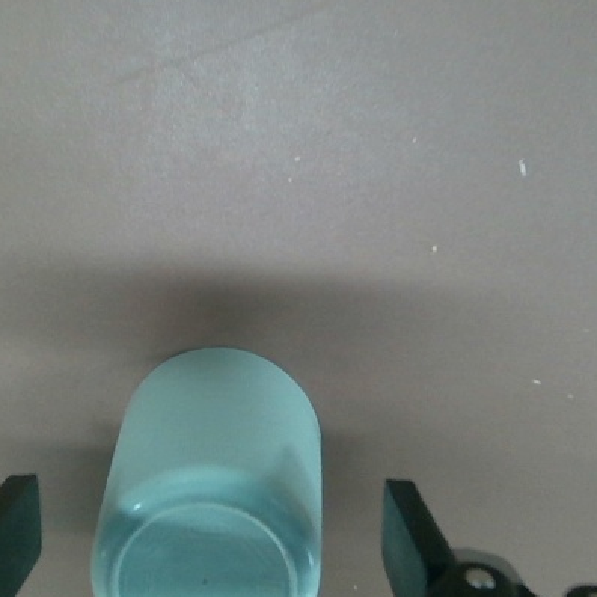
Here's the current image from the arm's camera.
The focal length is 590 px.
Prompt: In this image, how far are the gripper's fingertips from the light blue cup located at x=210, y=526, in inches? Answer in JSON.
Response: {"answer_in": 1.1}

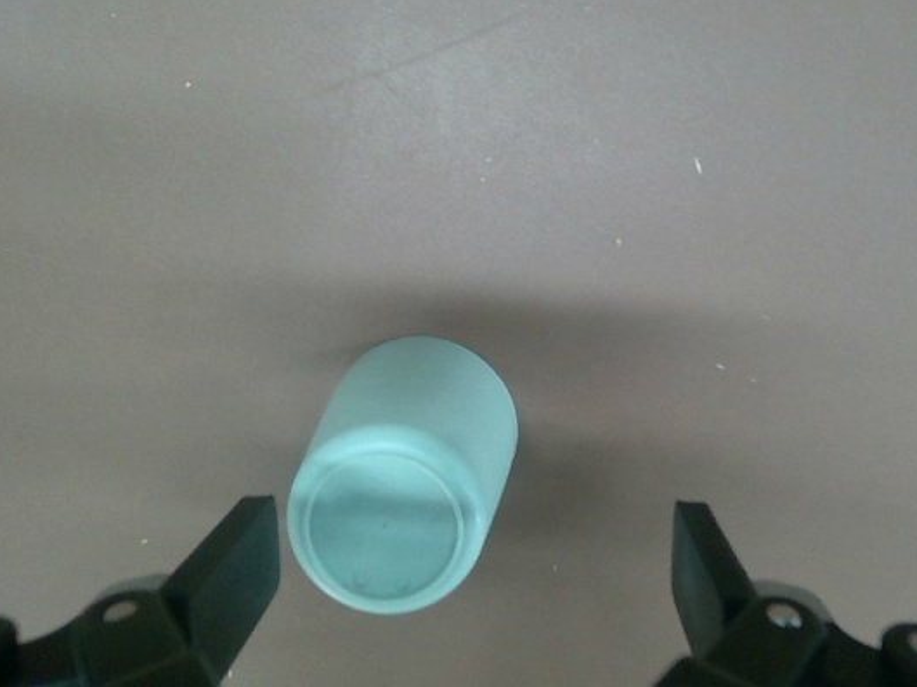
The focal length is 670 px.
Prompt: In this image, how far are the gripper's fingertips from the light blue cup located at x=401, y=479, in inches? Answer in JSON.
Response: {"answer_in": 1.2}

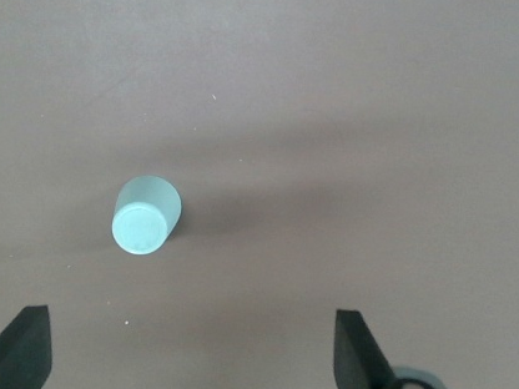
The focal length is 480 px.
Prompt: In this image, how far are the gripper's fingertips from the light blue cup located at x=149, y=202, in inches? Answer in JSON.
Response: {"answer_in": 13.3}

